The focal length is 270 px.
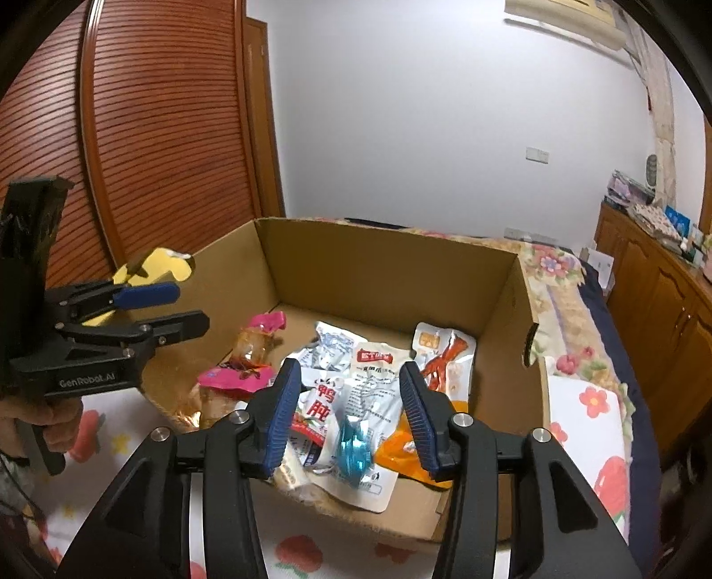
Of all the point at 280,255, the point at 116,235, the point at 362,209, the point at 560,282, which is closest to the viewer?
the point at 280,255

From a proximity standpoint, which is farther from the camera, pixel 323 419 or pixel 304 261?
pixel 304 261

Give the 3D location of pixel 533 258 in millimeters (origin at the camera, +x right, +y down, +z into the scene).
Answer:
(782, -153, 960)

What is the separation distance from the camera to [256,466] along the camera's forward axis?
0.204ft

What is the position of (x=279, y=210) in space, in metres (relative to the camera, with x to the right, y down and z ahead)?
(-0.561, -0.685, 2.112)

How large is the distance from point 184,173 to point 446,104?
1.587 metres

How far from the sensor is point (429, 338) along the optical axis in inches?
10.97

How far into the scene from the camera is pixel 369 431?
201 mm

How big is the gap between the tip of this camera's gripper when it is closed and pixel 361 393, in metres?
0.123

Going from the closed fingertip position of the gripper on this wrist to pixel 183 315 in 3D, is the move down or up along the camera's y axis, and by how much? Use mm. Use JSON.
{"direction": "up", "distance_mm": 23}

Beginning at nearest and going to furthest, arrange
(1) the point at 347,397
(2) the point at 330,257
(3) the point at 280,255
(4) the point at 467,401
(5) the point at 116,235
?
(4) the point at 467,401, (1) the point at 347,397, (2) the point at 330,257, (3) the point at 280,255, (5) the point at 116,235

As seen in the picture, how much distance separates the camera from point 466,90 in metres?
1.280

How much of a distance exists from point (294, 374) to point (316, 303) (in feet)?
0.797

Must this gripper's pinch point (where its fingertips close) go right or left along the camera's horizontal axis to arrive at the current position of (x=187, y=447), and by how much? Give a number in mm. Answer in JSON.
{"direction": "left", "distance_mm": 50}

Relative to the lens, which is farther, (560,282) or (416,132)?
(416,132)

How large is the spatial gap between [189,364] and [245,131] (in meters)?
1.082

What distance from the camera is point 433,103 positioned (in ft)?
4.647

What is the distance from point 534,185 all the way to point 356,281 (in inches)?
72.88

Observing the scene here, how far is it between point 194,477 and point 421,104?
2.004 m

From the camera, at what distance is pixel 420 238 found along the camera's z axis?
250mm

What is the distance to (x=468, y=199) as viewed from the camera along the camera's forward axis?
1713mm

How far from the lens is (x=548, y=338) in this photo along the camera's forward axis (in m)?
0.626

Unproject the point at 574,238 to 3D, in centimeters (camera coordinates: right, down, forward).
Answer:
(167.4, -42.0, 149.0)

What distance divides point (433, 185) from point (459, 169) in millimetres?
233

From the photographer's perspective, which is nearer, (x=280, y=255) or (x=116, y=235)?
(x=280, y=255)

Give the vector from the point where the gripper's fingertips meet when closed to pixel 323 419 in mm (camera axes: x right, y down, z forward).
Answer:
(-23, 69, 85)

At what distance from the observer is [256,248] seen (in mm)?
329
